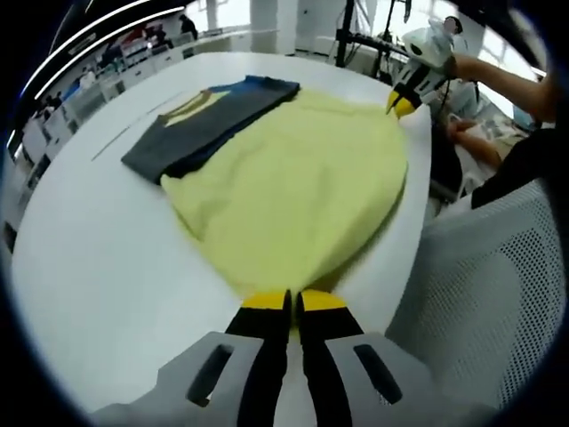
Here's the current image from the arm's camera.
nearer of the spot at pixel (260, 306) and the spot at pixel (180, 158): The spot at pixel (260, 306).
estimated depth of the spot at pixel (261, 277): 14.3 cm.
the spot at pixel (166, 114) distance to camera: 28.6 cm.
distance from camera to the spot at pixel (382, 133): 26.1 cm.
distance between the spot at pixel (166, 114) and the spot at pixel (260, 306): 39.4 cm.
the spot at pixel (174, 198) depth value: 17.5 cm.
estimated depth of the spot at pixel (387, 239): 17.2 cm.
